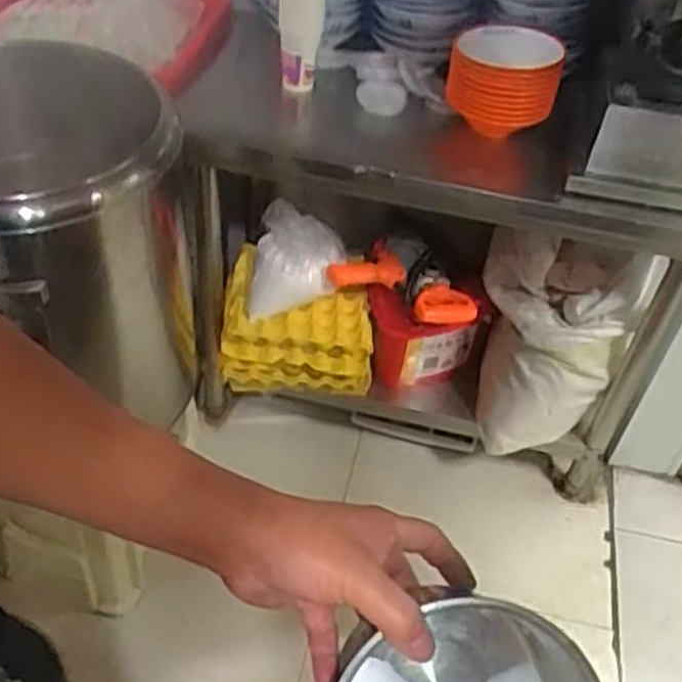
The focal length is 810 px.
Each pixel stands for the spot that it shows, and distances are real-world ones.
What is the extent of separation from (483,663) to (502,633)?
0.87 inches

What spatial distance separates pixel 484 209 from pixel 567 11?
1.082 feet

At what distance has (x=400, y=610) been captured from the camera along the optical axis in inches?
16.74

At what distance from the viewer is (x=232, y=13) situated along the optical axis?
1441mm

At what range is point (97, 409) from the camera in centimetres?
43.0

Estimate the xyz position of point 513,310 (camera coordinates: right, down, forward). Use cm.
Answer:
(31.6, -5.6, 149.0)

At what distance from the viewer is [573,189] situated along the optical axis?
1.194m

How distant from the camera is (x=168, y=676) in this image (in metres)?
1.431

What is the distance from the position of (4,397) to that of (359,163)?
2.791ft

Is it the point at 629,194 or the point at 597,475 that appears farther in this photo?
the point at 597,475

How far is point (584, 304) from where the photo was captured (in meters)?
1.439

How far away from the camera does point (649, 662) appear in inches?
57.34

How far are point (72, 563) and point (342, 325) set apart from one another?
0.634 metres

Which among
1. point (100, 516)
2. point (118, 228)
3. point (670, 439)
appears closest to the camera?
point (100, 516)

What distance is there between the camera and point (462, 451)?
1755 mm

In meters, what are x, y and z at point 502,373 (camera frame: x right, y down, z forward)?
(0.307, 0.062, 1.549)

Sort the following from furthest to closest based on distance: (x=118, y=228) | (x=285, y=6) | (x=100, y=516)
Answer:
(x=285, y=6)
(x=118, y=228)
(x=100, y=516)

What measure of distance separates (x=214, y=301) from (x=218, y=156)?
1.190 ft

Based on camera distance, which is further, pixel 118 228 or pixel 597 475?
pixel 597 475

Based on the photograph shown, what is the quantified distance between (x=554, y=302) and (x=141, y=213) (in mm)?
760

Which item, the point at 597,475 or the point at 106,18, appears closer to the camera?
the point at 106,18

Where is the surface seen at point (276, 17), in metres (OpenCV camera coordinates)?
(-0.105, -0.526, 1.311)

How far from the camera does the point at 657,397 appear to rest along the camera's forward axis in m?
1.570
